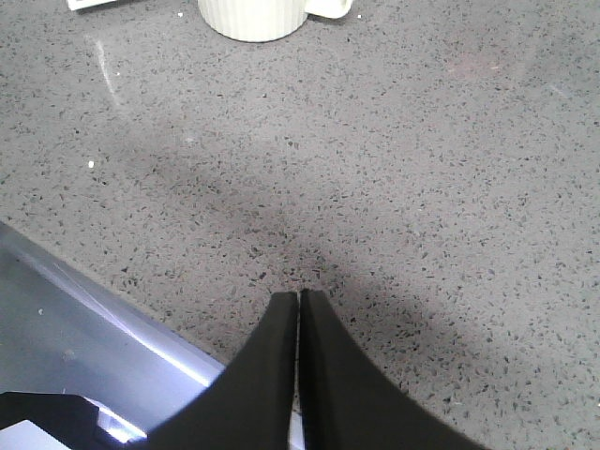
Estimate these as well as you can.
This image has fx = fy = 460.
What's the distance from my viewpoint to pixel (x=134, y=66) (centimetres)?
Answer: approximately 28.1 cm
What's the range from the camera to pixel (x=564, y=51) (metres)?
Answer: approximately 0.304 m
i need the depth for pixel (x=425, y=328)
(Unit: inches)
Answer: approximately 8.3 in
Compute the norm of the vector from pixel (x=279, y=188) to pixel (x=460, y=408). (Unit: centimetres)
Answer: approximately 13.2 cm
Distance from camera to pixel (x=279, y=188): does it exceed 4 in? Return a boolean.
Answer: true
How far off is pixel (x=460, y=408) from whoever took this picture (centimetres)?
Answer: approximately 19.7 cm
